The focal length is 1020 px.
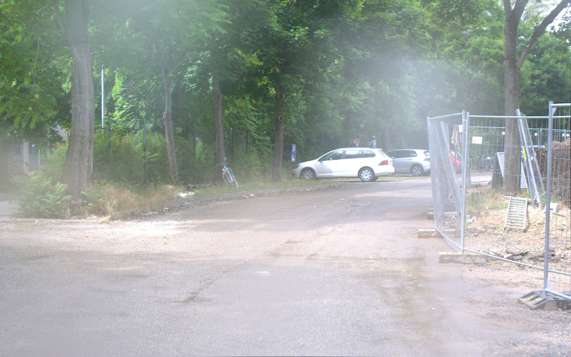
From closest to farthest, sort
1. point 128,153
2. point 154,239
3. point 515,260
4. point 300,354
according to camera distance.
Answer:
point 300,354 < point 515,260 < point 154,239 < point 128,153

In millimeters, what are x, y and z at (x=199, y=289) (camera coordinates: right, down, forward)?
(-928, 1252, 11231)

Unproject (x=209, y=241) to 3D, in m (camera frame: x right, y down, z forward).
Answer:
(-1.20, 1.08, 16.50)

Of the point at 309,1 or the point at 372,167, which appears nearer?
the point at 309,1

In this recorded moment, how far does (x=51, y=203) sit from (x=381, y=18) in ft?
55.2

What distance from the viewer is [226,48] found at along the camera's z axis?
1194 inches

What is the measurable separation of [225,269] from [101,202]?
8.15 m

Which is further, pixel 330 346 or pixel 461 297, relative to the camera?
pixel 461 297

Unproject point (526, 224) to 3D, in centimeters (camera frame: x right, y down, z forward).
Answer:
(447, 90, 1873)

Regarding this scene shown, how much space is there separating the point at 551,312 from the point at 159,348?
13.0 feet

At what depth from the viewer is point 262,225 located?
19.5m

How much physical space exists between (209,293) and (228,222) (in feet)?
29.6

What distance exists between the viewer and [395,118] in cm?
5627

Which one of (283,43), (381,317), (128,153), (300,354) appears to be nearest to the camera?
(300,354)

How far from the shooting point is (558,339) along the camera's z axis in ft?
28.3

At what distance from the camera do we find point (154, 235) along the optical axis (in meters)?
17.5

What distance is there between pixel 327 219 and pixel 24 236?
20.5ft

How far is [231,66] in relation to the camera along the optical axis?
30.1 metres

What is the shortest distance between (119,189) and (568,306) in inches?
528

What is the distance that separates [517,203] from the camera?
66.2 feet

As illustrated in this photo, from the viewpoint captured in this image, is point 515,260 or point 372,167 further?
point 372,167

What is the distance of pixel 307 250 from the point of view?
614 inches

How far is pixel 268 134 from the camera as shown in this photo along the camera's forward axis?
4278 centimetres
